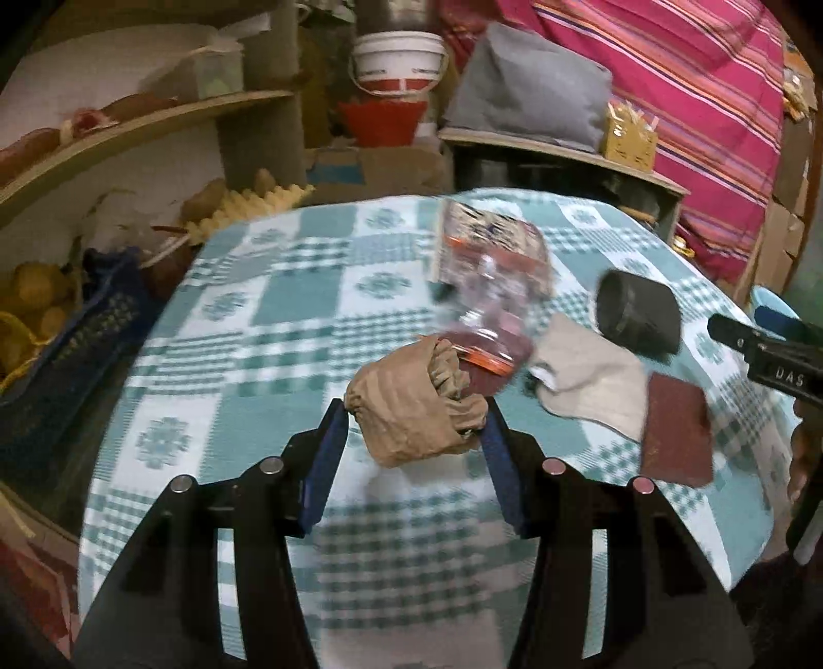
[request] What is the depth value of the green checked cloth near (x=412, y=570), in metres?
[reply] It's about 0.116 m away.
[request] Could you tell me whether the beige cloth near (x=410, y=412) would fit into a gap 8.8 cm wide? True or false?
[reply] True.
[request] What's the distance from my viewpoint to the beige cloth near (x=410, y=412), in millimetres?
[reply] Roughly 101 mm.
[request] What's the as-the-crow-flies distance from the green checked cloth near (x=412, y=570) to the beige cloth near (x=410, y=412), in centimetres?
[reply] About 8.7 cm.
